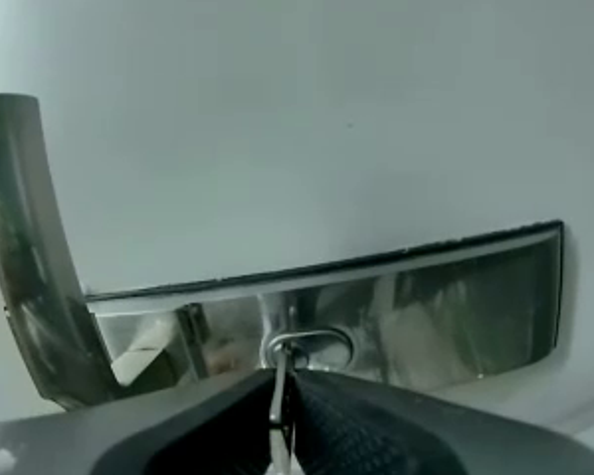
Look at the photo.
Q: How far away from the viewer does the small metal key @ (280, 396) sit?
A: 9.9 cm
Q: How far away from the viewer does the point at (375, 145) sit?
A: 12.2 cm
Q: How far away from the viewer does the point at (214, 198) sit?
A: 13.0 cm
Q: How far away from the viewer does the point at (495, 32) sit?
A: 10.7 cm
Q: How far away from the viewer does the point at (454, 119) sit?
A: 11.7 cm
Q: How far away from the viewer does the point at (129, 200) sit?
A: 13.2 cm
